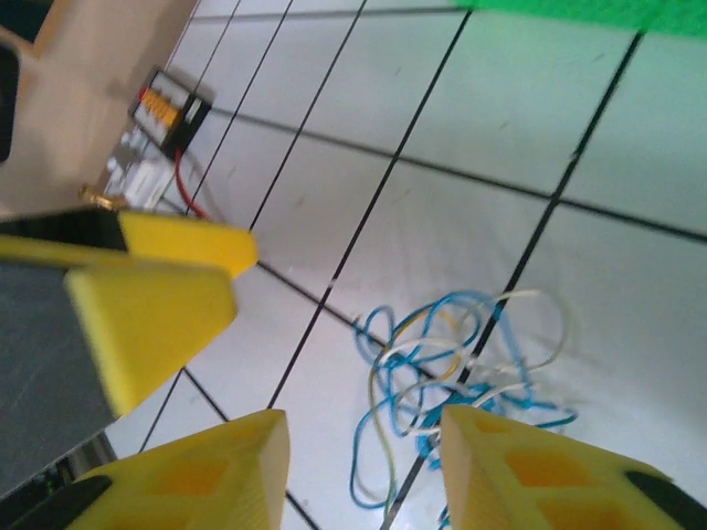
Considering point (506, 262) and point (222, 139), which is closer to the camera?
point (506, 262)

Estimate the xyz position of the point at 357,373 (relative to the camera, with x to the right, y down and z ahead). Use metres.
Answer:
(0.002, 0.056, 0.237)

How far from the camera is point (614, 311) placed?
172 mm

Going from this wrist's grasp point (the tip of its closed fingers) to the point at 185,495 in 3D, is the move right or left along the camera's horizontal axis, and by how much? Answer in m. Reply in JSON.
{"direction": "left", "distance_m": 0.025}

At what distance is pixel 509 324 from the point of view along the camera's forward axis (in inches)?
7.69

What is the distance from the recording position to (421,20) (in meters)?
0.28

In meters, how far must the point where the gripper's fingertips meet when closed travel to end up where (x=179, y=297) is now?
0.06

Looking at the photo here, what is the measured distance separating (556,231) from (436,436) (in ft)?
0.35

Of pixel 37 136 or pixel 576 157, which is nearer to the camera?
pixel 576 157

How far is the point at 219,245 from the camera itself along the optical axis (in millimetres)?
200

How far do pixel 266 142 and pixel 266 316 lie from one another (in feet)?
0.48

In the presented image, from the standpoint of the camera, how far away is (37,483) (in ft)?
1.18

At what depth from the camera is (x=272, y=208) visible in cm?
32.3

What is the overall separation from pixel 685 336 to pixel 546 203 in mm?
77

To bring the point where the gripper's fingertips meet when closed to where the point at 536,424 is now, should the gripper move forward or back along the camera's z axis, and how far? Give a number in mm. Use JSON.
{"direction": "forward", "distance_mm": 85}

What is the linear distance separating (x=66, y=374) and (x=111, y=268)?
24 mm

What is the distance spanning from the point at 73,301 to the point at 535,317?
17.0 cm

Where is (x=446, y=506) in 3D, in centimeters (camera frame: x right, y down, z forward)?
(4.1, 10.3, 18.9)

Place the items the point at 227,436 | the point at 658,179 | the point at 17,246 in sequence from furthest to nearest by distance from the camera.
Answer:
the point at 658,179 > the point at 17,246 > the point at 227,436

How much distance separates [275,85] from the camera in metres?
0.37

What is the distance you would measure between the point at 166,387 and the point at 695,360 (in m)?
0.33

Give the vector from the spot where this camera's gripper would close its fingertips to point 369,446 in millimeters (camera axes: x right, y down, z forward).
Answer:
(6, 55, 127)

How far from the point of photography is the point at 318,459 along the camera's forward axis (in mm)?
236

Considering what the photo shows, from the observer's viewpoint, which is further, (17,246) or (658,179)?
(658,179)

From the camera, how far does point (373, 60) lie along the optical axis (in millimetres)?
300

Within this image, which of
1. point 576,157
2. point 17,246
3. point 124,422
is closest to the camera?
point 17,246

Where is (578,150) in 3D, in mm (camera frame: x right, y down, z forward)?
(103, -54, 198)
